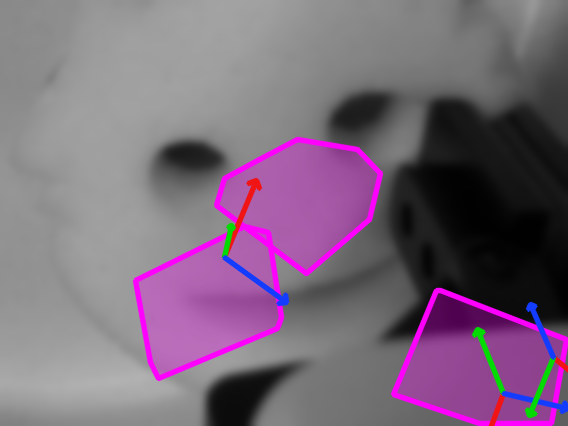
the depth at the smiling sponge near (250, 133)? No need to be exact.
about 15 centimeters
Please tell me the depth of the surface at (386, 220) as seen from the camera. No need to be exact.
about 17 centimeters
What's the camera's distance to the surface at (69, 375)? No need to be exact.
about 22 centimeters
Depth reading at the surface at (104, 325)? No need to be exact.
about 17 centimeters
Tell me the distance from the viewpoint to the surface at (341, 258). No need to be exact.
about 17 centimeters
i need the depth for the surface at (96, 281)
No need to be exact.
about 16 centimeters
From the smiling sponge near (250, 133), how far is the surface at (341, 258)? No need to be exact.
about 3 centimeters
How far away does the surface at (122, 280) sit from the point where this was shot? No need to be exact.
about 16 centimeters
